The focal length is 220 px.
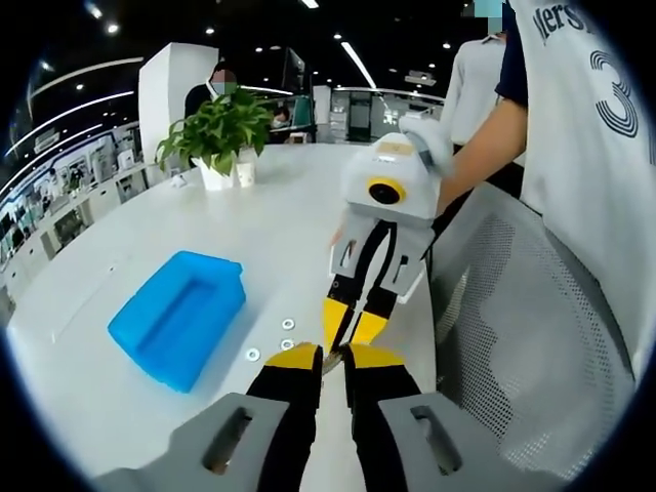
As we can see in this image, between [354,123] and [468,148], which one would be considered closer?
[468,148]

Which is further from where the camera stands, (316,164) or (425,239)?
(316,164)

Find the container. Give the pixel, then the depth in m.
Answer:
[176, 315], 0.222 m

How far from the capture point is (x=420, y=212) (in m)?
0.150

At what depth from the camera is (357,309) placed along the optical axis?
0.255 meters

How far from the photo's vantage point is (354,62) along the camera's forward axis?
346.3cm

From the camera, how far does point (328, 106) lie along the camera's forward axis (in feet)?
16.143

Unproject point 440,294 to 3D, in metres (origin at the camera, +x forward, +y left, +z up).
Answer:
(0.280, -0.158, -0.070)

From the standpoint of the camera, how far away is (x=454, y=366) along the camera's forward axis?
7.35 inches

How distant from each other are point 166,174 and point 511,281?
121.95 inches

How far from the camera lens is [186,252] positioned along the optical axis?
0.840 feet

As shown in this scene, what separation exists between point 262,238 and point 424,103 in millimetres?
5957

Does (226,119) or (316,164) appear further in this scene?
(316,164)

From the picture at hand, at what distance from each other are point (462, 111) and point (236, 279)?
0.627 metres

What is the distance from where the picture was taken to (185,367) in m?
0.143

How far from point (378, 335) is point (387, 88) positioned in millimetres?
6077

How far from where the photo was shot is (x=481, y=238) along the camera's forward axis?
243mm

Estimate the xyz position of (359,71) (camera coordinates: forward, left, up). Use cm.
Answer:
(391.2, -68.2, 422.8)

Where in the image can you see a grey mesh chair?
(513, 309)
